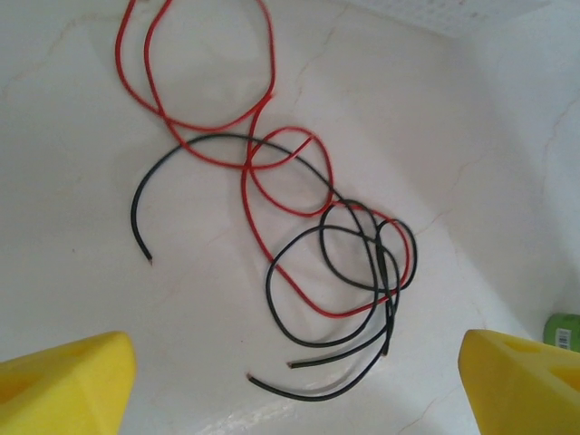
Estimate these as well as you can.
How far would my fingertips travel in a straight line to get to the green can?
approximately 13.3 inches
